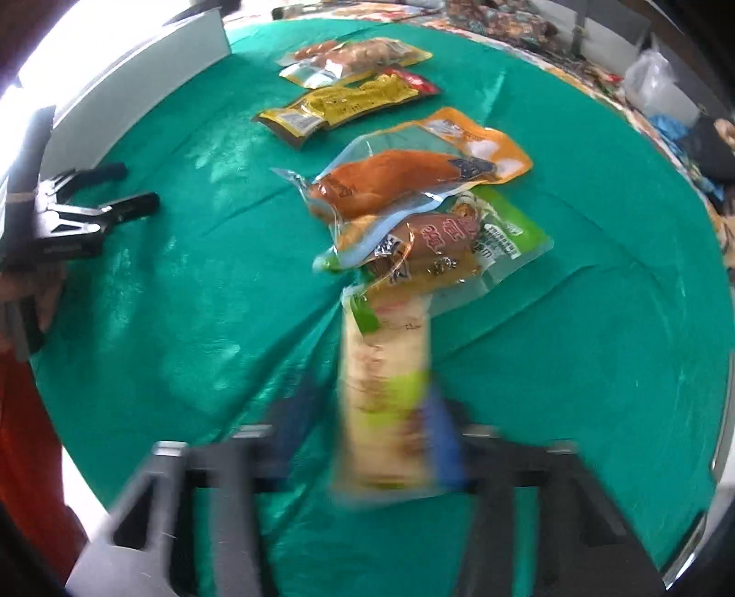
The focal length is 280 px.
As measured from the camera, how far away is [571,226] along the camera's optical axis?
0.156m

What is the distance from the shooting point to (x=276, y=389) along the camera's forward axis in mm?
126

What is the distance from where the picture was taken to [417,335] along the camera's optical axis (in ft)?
0.398

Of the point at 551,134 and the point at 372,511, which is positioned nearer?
the point at 372,511

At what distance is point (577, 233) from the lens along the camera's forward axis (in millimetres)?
154

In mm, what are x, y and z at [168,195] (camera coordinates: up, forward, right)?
(85, 172, -153)

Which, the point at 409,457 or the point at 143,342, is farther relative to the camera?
the point at 143,342

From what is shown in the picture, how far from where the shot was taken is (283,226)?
15.6 cm

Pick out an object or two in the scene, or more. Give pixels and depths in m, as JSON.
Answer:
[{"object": "long cream packet", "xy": [384, 391], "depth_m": 0.112}, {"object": "orange snack bag", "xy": [414, 179], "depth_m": 0.148}, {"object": "green cloth", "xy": [184, 276], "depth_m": 0.147}]

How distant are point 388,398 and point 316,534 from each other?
0.260 ft

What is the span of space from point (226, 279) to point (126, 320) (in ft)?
0.273

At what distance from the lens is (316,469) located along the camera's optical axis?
4.46 inches

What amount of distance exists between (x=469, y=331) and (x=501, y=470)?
81 mm

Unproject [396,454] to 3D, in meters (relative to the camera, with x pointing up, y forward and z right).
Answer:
(-0.062, 0.105, 0.013)

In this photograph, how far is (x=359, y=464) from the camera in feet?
0.351

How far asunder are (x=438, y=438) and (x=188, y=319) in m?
0.139

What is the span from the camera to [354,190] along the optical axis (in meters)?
0.140
